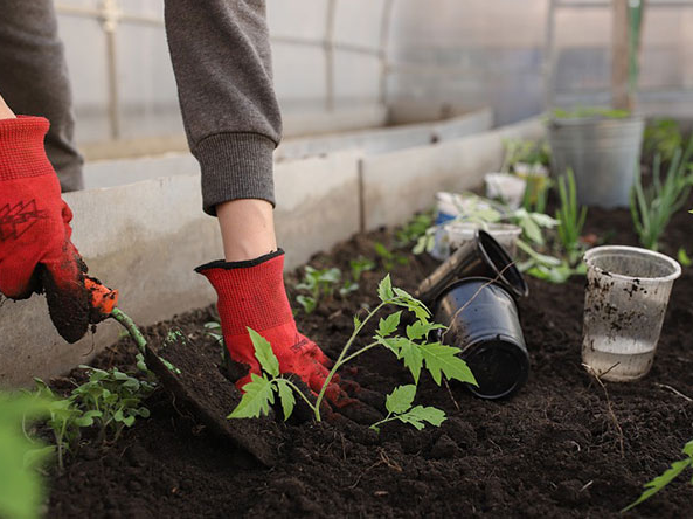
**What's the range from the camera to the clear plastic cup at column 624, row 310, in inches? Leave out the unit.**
41.3

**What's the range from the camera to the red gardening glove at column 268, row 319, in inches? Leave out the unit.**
37.2

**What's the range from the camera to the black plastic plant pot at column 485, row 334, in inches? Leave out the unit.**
38.8

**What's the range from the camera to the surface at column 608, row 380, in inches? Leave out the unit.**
41.8

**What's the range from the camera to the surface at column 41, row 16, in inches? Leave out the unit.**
46.7

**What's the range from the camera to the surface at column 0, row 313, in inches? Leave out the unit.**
36.7

